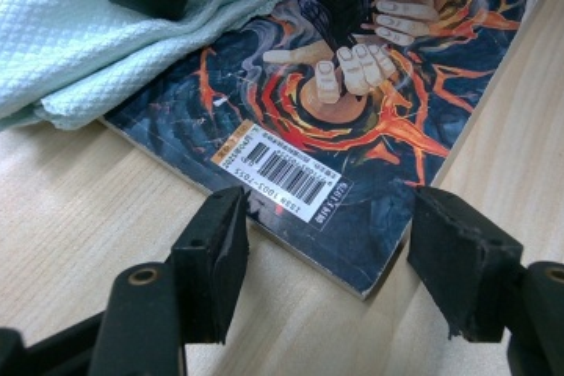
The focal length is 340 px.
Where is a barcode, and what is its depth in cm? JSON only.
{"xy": [284, 168], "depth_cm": 11.1}
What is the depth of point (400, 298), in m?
0.102
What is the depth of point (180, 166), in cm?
11.2
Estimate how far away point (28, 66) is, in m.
0.105
